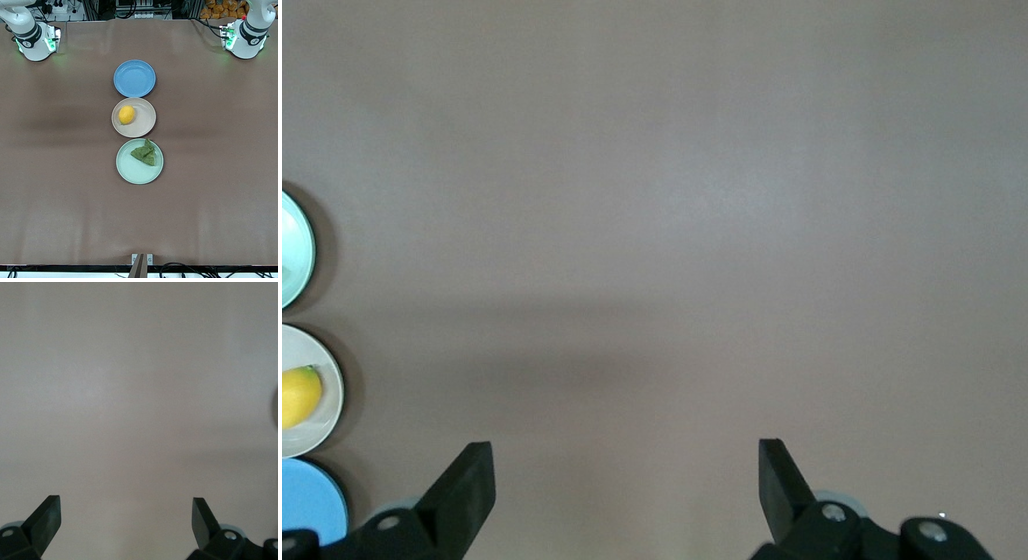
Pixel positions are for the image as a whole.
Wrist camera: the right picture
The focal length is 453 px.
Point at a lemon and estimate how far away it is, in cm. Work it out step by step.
Location: (296, 398)
Endpoints: (302, 368), (302, 421)
Apparent size = 421 − 368 = 53 px
Physical size ≈ 7.3 cm
Distance = focal length × physical size / apparent size = 453 × 7.3 / 53 = 62.4 cm
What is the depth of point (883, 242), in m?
0.601
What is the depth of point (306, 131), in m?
0.593
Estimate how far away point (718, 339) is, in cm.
62.0
